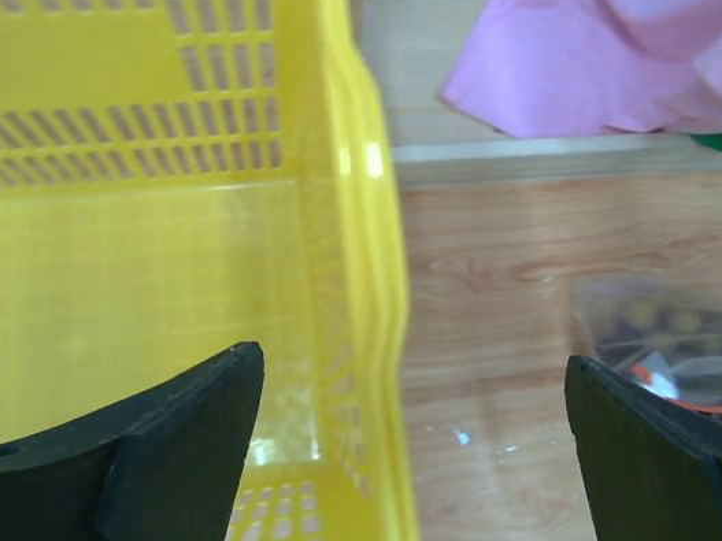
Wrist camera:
> The yellow basket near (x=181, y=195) left of the gripper? Reply YES or NO.
YES
> Question for the scene: gripper goes 20 inches ahead in its facing direction — is the yellow basket still beyond it? Reply YES or NO.
NO
